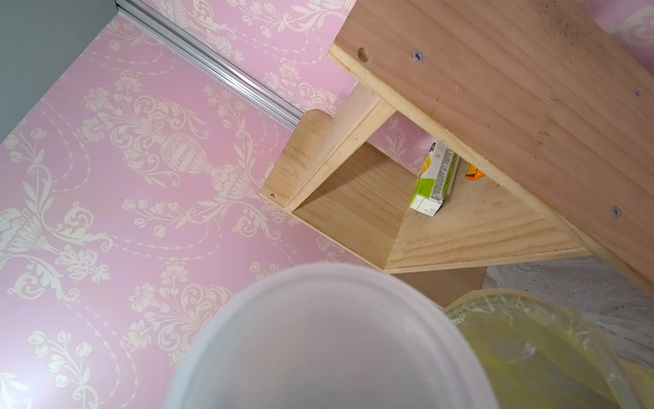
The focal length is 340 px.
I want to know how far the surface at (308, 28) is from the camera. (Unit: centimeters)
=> Approx. 61.5 cm
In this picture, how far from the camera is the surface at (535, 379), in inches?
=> Approx. 12.0 in
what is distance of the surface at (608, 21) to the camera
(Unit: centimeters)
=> Approx. 40.9 cm
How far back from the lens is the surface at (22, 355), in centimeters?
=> Approx. 56.2 cm
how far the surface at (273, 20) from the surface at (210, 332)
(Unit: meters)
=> Approx. 0.671 m
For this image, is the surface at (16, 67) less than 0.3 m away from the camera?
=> Nope
